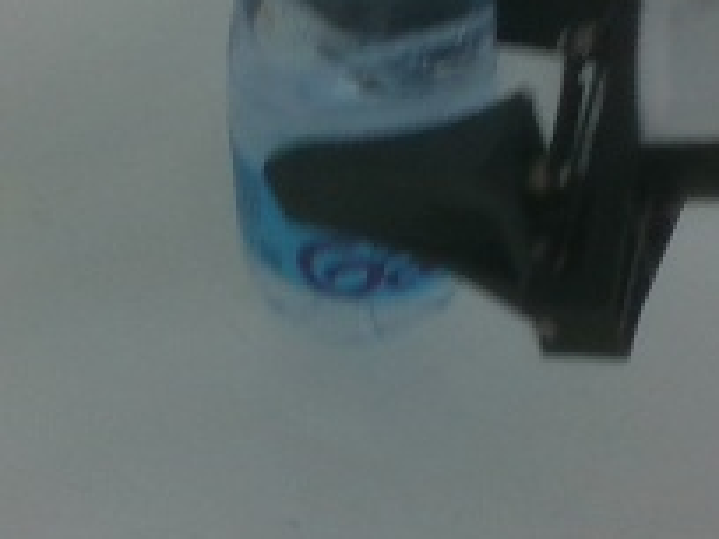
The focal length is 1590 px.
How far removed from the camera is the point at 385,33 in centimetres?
34.7

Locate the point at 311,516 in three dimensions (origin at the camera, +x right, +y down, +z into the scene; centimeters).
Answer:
(-1.3, 6.7, 43.3)

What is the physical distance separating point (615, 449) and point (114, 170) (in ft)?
0.607

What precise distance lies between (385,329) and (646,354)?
8.8cm

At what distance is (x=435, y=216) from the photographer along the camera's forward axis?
1.122 feet

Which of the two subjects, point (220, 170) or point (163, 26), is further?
point (163, 26)

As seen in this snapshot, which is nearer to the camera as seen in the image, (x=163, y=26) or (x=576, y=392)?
(x=576, y=392)

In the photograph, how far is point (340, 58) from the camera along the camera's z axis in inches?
13.91

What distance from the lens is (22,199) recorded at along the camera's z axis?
0.509 m

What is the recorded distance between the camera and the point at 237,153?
0.392 m

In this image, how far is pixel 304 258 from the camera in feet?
1.317

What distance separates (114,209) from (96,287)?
33mm

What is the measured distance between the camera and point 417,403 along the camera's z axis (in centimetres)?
45.9

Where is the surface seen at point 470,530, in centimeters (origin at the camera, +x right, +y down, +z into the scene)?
(3.0, 7.0, 43.2)

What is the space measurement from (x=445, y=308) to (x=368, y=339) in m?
0.027

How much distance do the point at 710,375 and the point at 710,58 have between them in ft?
0.587

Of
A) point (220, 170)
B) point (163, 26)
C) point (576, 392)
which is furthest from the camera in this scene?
point (163, 26)

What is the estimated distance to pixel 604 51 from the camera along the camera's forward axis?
321mm

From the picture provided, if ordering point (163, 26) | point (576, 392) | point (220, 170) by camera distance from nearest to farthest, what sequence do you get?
point (576, 392) < point (220, 170) < point (163, 26)

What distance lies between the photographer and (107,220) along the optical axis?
50.4 cm

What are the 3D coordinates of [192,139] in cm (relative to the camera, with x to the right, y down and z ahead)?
(-5.6, -4.3, 52.9)

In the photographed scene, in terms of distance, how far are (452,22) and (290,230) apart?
0.239 feet
